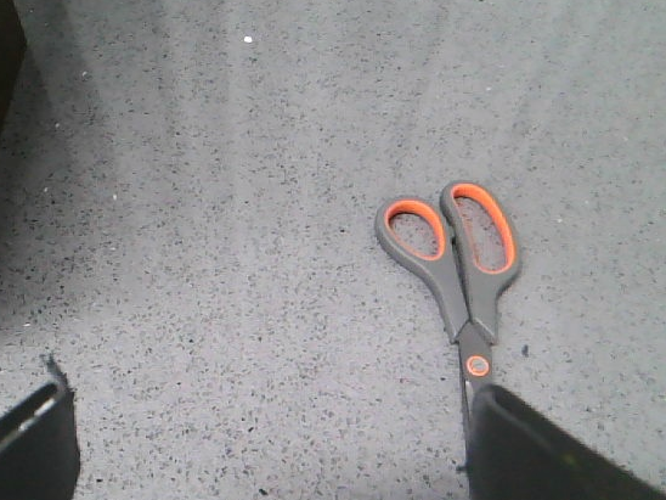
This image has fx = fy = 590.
How far off is the scissors near <466, 287> from the hand's fingertips in m? roughly 0.224 m
